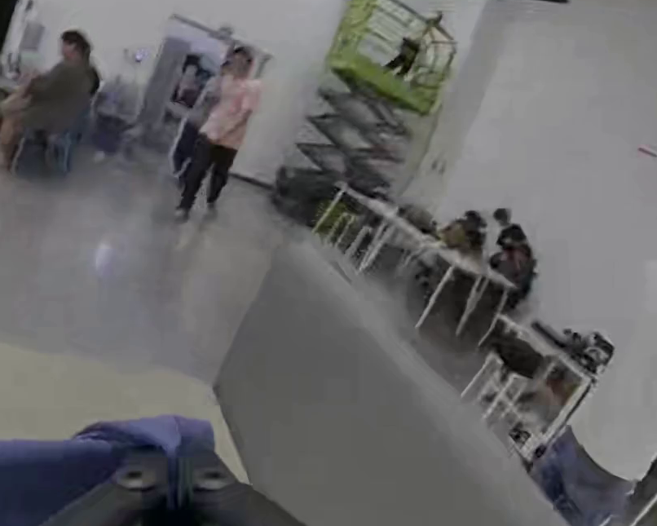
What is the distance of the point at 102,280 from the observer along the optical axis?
8.342 ft

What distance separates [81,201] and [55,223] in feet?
2.213

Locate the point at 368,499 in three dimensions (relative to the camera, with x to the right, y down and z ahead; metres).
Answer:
(0.093, 0.408, 0.764)

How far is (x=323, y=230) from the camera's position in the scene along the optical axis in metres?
6.593

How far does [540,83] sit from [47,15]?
7.052 metres

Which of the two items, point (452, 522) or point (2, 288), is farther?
point (2, 288)

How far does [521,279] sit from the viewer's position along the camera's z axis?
18.060ft

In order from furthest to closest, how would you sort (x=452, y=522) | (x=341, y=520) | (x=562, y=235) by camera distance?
(x=562, y=235) > (x=341, y=520) > (x=452, y=522)

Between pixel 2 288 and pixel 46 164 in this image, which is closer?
pixel 2 288

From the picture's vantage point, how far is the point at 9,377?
0.892m

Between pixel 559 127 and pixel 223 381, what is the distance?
20.611 feet

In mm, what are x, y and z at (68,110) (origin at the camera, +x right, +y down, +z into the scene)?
(-2076, -1292, 3255)

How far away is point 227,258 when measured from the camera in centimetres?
400.6

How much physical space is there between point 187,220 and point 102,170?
1.227 m

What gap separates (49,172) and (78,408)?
12.057ft

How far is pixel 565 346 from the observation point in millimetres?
3809

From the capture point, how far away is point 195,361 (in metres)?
2.337

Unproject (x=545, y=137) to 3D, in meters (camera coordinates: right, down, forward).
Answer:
(3.153, -1.653, 6.113)

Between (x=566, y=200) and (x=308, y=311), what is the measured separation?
566.0 cm

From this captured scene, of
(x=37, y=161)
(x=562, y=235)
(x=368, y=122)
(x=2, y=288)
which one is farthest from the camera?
(x=368, y=122)

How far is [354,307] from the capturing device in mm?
960

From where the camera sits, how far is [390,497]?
2.397 feet

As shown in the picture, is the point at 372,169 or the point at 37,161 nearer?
the point at 37,161
